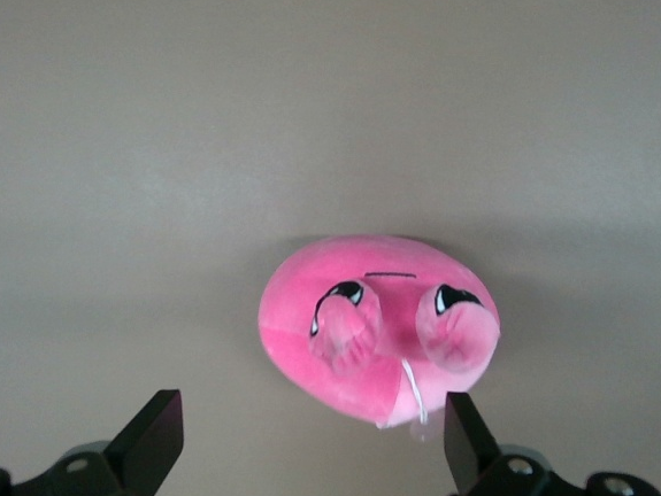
1. Estimate how far from the lens the spot at pixel x=379, y=88 is. Give it in m. Format: JSON
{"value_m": 0.411}
2. Given 1m, is the spot at pixel x=121, y=67 nearer the camera than that? Format: JSON
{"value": true}
3. What distance separates the spot at pixel x=565, y=353 from the camera in m? Format: JSON
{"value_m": 0.422}
